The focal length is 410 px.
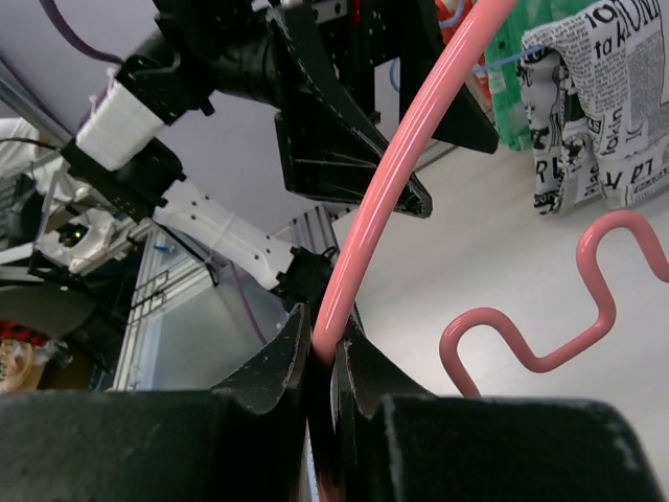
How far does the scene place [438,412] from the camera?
0.033 metres

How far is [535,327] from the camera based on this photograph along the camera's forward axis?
0.516 meters

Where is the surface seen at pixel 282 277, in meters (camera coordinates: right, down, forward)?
(-0.074, 0.033, 0.592)

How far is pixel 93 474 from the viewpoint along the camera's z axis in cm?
3.0

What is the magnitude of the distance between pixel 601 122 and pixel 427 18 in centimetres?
27.2

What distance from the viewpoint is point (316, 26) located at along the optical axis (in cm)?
19.7

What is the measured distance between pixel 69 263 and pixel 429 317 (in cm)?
104.7

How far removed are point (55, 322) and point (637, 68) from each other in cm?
185.3

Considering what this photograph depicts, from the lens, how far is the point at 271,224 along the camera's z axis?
94.3 centimetres

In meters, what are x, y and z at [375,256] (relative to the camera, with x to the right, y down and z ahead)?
(0.075, 0.004, 0.743)

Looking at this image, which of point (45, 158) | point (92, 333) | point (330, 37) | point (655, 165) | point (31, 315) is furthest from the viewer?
point (92, 333)

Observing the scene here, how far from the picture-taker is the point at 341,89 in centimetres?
20.8

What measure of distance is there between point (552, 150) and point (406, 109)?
0.936 ft

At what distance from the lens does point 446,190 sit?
74.9cm

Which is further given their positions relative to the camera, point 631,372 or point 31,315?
point 31,315

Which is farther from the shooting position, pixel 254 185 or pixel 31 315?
pixel 31 315

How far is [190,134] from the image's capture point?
2.514 feet
